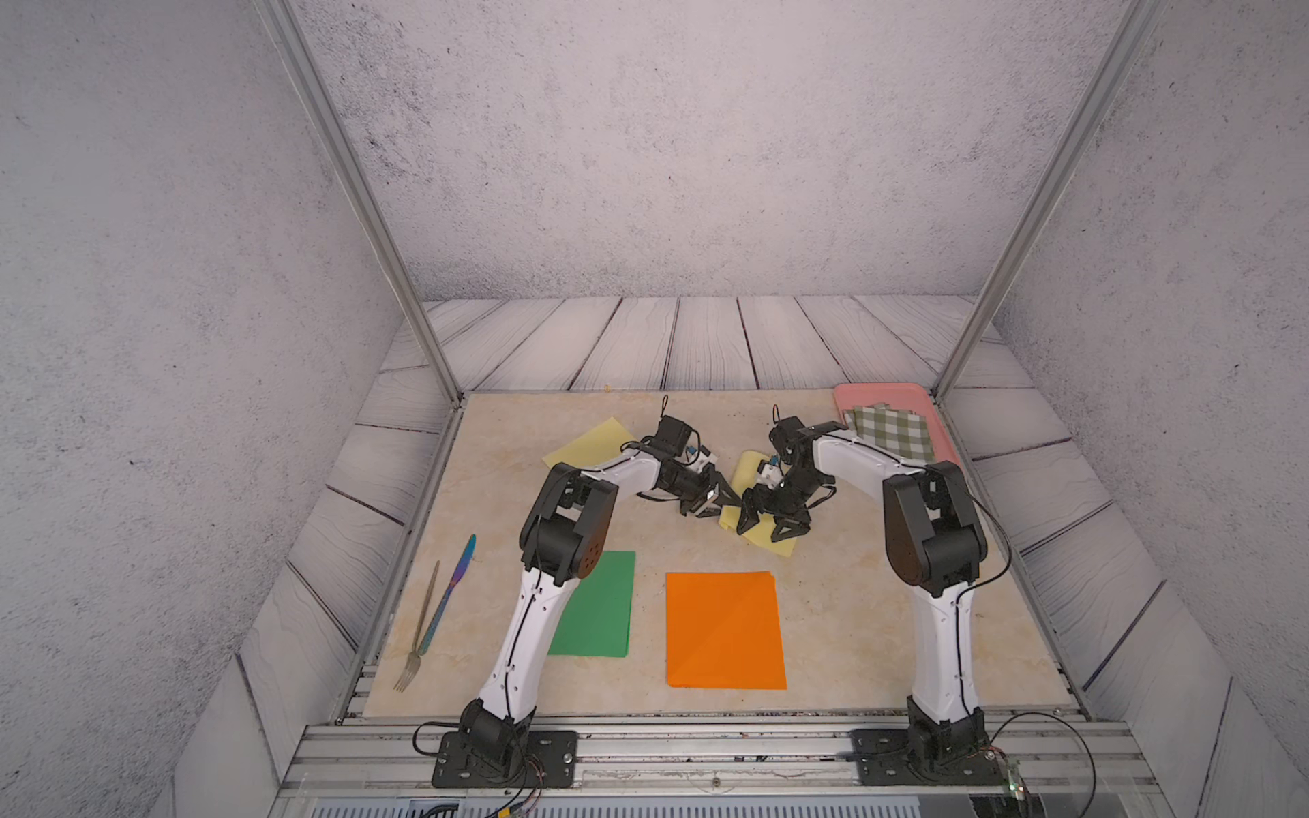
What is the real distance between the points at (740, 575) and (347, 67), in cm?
102.7
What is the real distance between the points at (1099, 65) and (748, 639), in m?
1.037
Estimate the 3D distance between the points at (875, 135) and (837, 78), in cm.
11.5
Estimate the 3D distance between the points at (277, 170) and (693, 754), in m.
1.024
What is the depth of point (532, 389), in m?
1.269
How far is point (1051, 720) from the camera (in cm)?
77.5
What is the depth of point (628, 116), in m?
0.826
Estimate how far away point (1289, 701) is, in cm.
56.8
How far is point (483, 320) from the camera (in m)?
1.121
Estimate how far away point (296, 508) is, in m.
0.750
